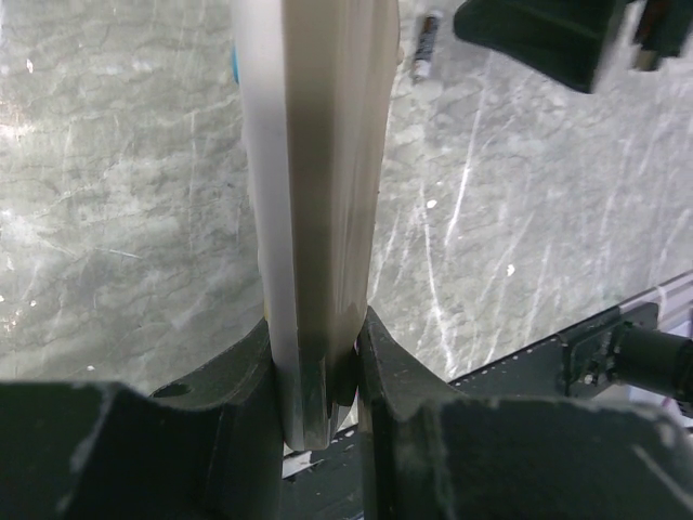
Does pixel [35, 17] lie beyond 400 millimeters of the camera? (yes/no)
No

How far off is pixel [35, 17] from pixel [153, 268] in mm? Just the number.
105

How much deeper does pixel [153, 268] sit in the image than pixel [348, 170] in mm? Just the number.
128

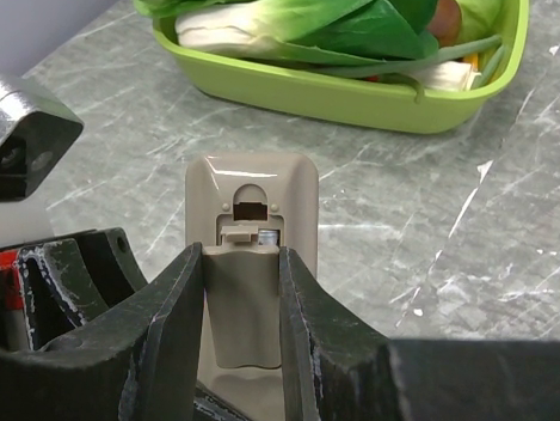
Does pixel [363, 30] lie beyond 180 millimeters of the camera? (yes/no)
Yes

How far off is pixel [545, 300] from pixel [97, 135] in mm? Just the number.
450

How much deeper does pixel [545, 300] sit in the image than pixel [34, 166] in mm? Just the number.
224

